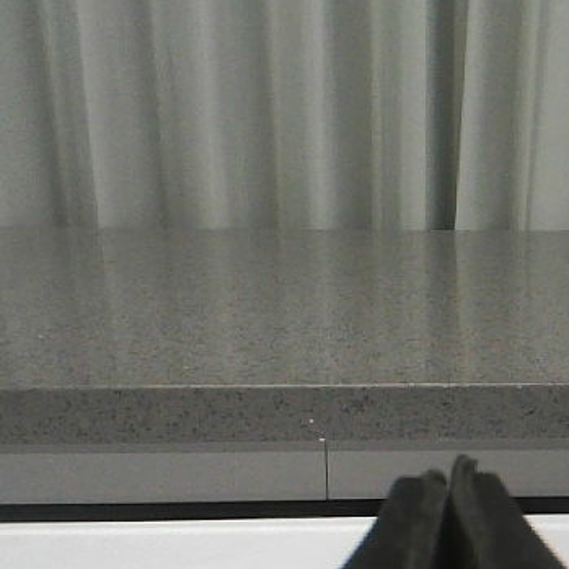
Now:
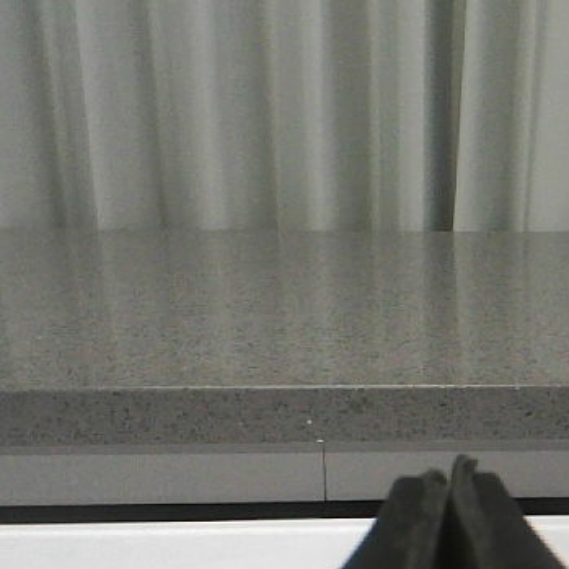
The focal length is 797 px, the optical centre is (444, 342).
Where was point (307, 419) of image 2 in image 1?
[309, 418]
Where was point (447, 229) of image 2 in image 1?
[449, 228]
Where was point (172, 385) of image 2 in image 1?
[173, 384]
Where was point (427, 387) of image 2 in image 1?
[430, 385]
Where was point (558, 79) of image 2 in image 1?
[559, 79]
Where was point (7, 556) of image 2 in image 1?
[8, 555]
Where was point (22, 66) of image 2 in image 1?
[23, 65]
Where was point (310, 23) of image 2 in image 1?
[312, 23]
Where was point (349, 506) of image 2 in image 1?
[352, 505]
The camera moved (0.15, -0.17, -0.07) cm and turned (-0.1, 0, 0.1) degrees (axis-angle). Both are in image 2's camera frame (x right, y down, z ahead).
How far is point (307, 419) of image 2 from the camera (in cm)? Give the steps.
Same point in image 1: (309, 418)
Lens distortion: small
Corrected for the turn = (309, 418) rotated by (0.1, 0, -0.1) degrees = (309, 417)
Parallax in x = 309 - 307 = 2 px, too small to triangulate
Depth ≈ 51.6 cm
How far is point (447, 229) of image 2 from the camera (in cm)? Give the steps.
Same point in image 1: (449, 228)
Lens distortion: small
Corrected for the turn = (449, 228) rotated by (0.1, 0, -0.1) degrees = (449, 227)
Parallax in x = 449 - 447 = 2 px, too small to triangulate
Depth ≈ 111.4 cm
